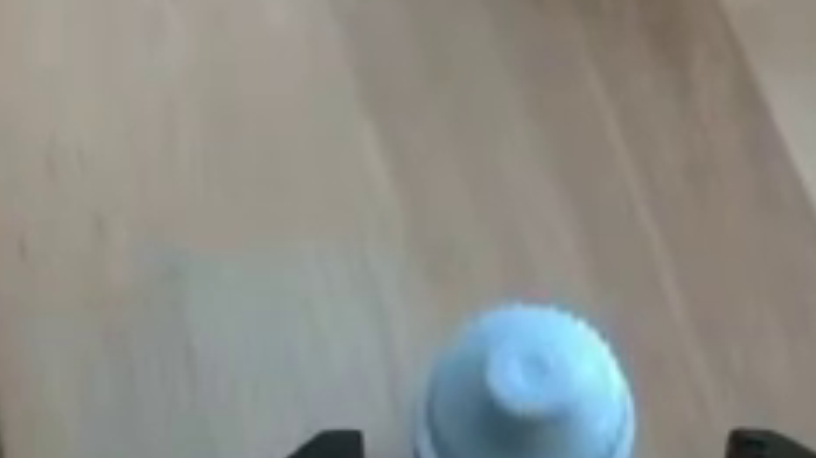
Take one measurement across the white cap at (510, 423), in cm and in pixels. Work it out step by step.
True span ≈ 1.7 cm
Edge pixels: (422, 423), (632, 423)
Span in the image = 632 − 422 = 210 px
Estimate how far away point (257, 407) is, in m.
0.124
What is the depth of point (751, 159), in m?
0.129
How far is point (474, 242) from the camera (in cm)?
12.8
